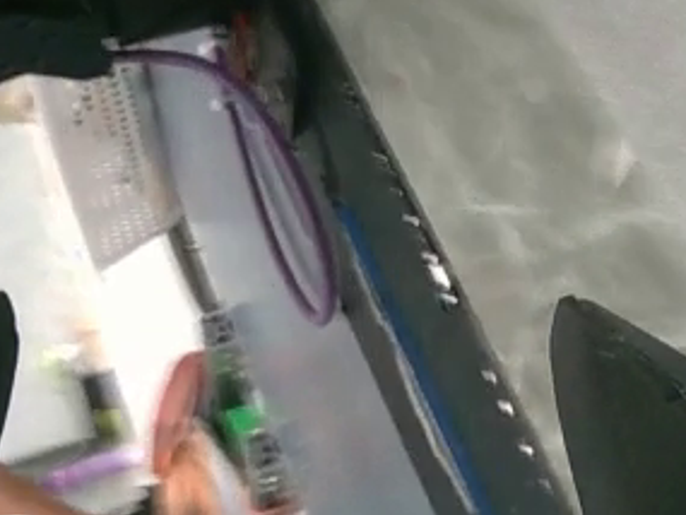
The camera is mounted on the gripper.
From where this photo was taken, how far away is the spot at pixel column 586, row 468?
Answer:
13.6 cm from the camera.
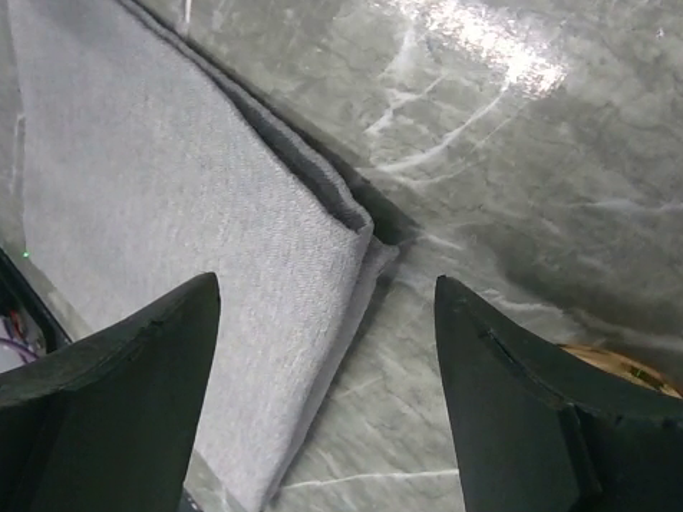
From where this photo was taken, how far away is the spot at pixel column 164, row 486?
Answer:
10.9 cm from the camera.
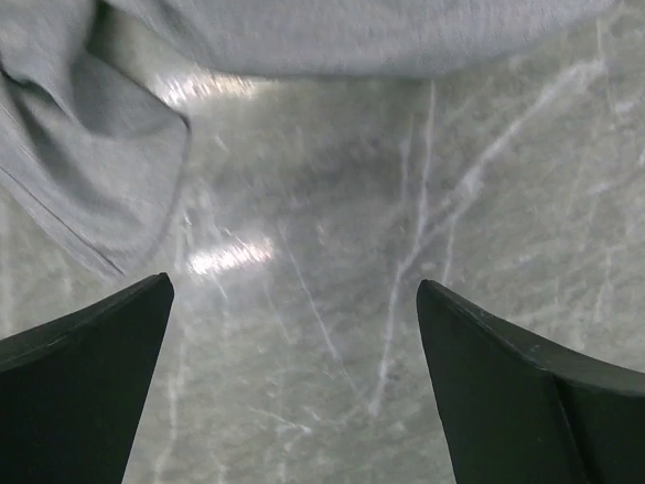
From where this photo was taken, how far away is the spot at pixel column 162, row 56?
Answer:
21.6 cm from the camera.
